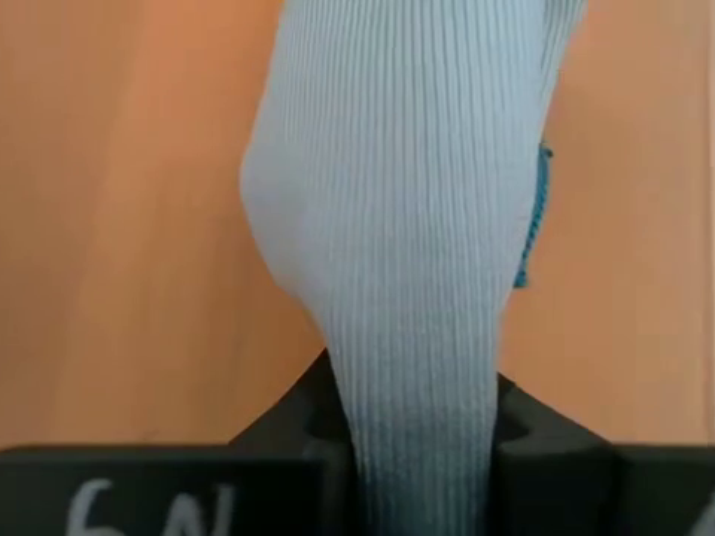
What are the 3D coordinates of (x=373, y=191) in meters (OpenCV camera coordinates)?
(0.002, -0.011, 0.068)

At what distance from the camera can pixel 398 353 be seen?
66mm

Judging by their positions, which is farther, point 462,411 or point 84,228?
point 84,228

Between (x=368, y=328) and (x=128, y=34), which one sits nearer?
(x=368, y=328)

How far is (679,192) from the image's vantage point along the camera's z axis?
16.0 cm

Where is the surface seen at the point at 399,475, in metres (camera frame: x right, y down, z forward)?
(0.006, 0.028, 0.064)

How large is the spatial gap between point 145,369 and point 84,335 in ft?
0.062

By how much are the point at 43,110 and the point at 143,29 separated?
0.125 ft

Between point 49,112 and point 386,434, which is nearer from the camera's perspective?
point 386,434

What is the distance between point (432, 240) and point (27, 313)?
4.63 inches

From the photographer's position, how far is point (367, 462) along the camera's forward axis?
65 mm

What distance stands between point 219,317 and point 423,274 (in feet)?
0.275

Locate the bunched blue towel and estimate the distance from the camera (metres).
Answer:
(417, 378), 0.065 metres

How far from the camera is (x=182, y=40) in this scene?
146 millimetres

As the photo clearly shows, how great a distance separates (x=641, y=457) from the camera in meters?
0.037

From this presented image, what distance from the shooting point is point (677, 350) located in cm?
15.1

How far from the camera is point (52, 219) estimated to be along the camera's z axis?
13.3 cm

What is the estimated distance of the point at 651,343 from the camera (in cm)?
15.0
